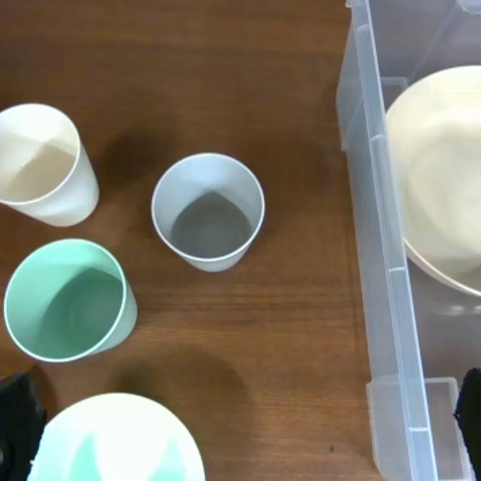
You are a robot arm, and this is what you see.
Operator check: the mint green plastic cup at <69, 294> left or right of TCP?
left
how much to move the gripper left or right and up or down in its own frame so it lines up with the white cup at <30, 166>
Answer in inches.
left by 7.2 in; down by 1.2 in
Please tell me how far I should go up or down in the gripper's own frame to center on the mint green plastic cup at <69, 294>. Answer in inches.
down by 4.7 in
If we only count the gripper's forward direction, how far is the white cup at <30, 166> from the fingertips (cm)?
27.3 cm
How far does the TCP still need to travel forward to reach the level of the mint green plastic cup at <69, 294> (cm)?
21.9 cm
